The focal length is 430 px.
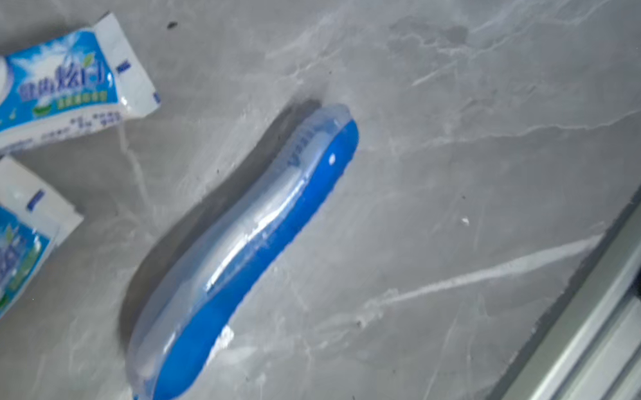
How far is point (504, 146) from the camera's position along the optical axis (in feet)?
0.64

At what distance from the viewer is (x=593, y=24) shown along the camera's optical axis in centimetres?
20.2

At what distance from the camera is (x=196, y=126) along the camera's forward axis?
131mm

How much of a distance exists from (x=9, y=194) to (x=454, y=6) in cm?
15.8

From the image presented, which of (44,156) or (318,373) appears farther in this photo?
(318,373)

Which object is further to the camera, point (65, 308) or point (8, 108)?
point (65, 308)

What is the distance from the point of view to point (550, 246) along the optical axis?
0.22 meters

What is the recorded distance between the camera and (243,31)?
133mm

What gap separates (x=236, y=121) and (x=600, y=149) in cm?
16.0

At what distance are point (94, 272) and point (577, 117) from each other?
0.20m

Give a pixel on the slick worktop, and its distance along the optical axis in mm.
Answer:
(463, 81), 178 mm

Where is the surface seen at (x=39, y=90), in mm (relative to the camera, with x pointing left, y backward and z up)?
(71, -95, 26)

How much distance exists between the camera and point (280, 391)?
166 millimetres

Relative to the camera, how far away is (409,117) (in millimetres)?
170

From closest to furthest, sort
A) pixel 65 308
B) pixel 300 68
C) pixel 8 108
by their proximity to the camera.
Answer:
1. pixel 8 108
2. pixel 65 308
3. pixel 300 68

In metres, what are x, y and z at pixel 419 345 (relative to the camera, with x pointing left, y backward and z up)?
(-0.037, -0.194, -0.055)

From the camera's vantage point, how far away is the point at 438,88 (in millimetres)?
173

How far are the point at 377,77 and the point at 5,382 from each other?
0.509ft

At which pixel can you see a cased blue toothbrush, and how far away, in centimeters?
[247,255], 13.2 centimeters
